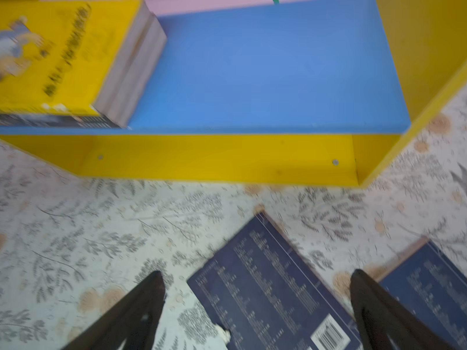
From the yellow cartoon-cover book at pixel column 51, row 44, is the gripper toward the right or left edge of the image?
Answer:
Right.
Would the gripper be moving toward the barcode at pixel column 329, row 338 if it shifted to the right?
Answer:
Yes.
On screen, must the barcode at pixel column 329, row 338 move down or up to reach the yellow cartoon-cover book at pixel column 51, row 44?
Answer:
Up.
